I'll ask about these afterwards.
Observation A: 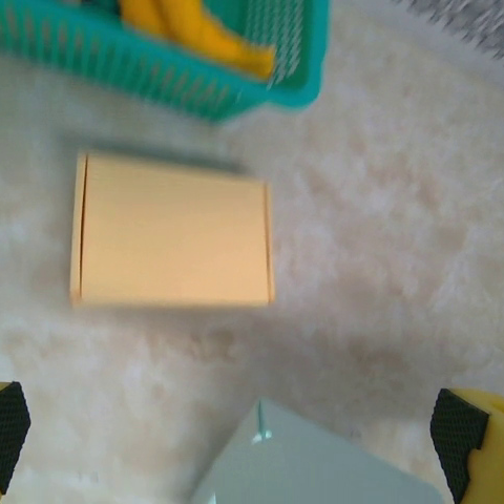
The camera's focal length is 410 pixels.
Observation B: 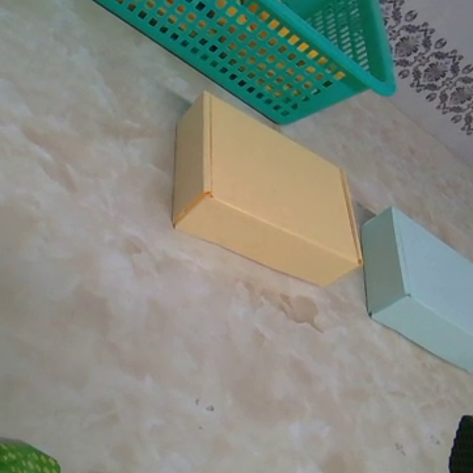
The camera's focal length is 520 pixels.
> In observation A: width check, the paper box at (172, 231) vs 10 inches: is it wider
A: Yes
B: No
B
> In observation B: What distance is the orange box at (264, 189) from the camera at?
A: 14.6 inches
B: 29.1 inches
A
